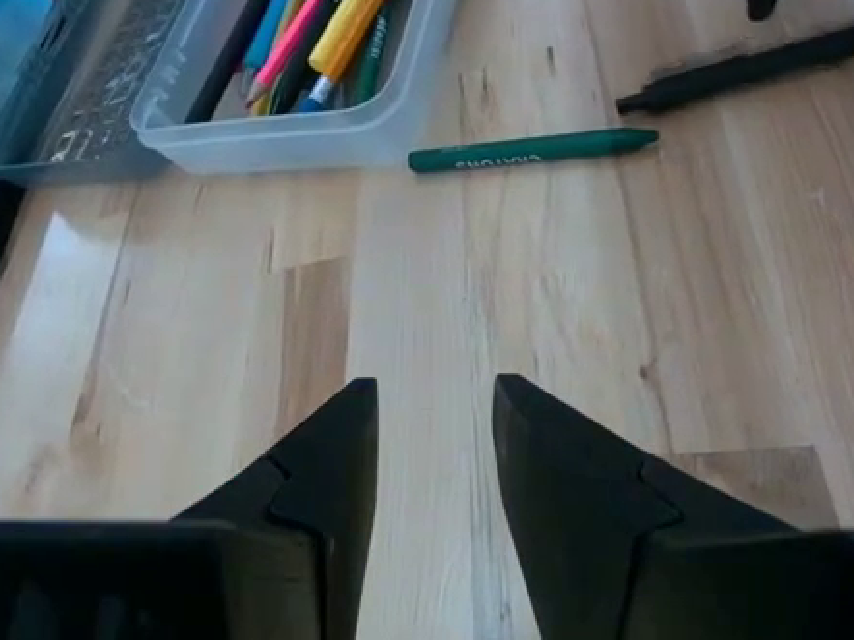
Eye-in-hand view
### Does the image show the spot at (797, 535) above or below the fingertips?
below

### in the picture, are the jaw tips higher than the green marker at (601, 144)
no

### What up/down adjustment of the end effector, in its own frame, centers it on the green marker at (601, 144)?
up by 33 mm

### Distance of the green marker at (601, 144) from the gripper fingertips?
~140 mm

